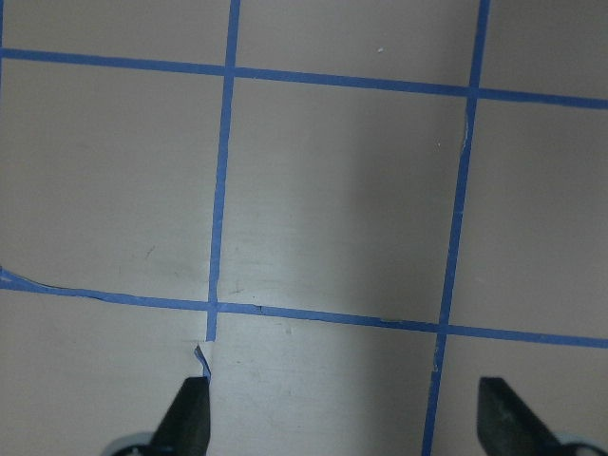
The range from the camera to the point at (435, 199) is 44.8 cm.
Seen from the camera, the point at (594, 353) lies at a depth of 45.6 cm.
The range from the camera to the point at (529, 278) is 45.2 cm.
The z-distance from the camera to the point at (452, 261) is 45.3 cm.
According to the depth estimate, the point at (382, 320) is 46.1 cm from the camera.
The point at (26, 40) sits 44.9 cm from the camera.
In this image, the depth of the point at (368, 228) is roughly 45.3 cm.
